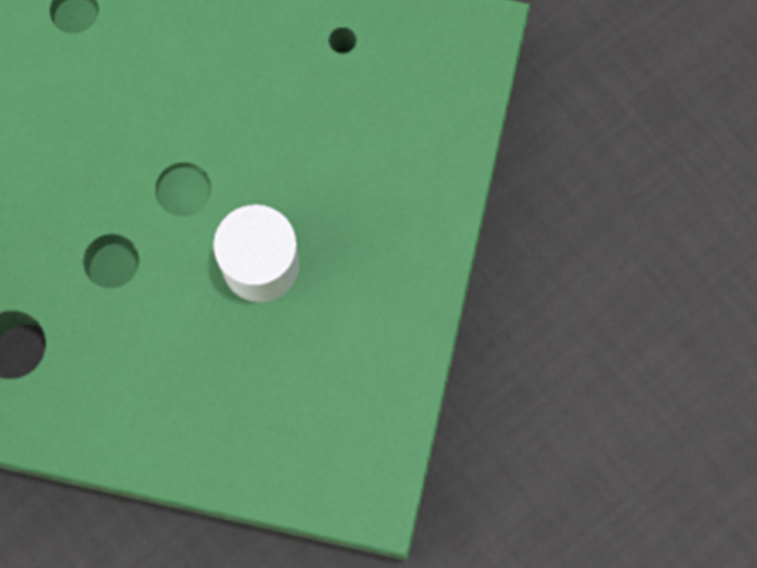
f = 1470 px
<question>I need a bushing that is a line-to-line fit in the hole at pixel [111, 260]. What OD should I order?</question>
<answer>Roughly 13 millimeters</answer>
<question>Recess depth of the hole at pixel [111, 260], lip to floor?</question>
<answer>Roughly 8 millimeters</answer>
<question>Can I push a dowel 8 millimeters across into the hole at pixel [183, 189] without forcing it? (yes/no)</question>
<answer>Yes</answer>
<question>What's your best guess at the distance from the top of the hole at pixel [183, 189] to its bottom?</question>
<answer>Roughly 4 millimeters</answer>
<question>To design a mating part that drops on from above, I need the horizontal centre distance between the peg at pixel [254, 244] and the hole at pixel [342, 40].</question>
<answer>Roughly 56 millimeters</answer>
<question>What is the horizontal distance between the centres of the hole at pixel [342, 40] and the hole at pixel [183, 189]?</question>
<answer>Roughly 50 millimeters</answer>
